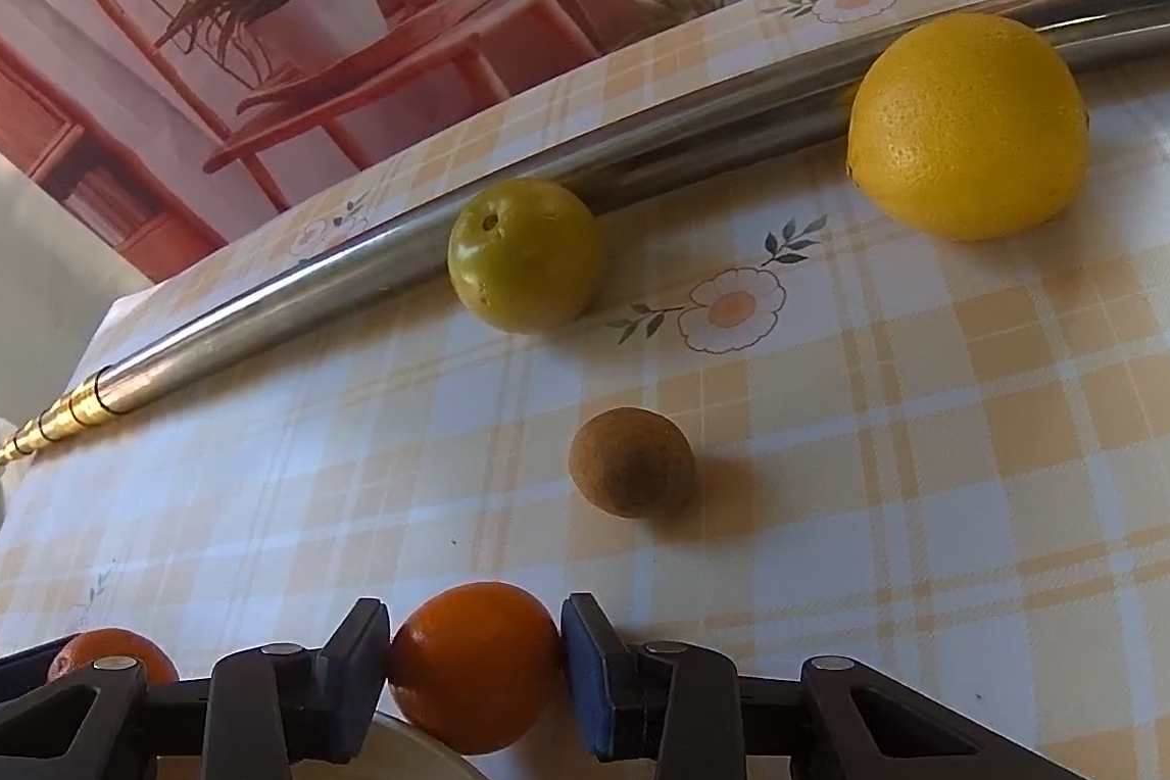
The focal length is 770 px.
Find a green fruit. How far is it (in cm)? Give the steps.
Pixel: (523, 249)
Opposite edges: (448, 255), (601, 255)
Span in the image = 601 - 448 = 153 px
Actual span ≈ 4.5 cm
Depth = focal length · actual span / span in the image = 770 · 4.5 / 153 = 22.6 cm
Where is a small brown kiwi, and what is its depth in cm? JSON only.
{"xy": [631, 461], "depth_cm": 16.6}
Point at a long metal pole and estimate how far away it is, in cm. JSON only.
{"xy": [767, 111], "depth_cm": 20.0}
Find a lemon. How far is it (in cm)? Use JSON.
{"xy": [966, 115], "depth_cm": 12.6}
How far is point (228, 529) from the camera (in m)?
0.29
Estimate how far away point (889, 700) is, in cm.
7.5
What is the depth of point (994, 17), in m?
0.12
